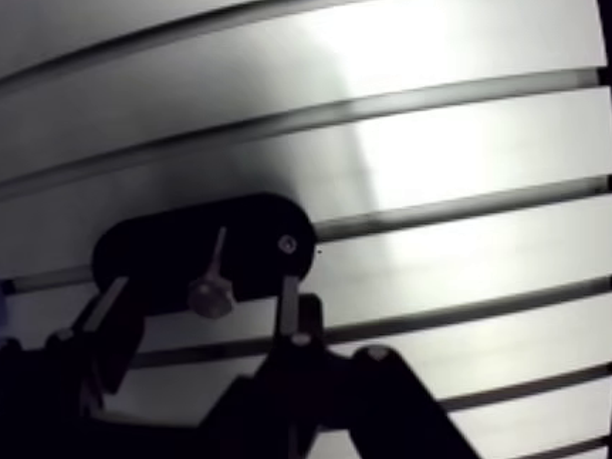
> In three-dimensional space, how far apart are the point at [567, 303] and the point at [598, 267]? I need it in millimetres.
Roughly 23 mm.
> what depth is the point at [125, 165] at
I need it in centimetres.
Roughly 24.2 cm.
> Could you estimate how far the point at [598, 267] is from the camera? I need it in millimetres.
Roughly 234 mm.
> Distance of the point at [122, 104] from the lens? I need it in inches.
Roughly 9.0 in.
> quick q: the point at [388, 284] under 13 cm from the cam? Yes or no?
No.
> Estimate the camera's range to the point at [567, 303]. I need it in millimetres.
Roughly 241 mm.
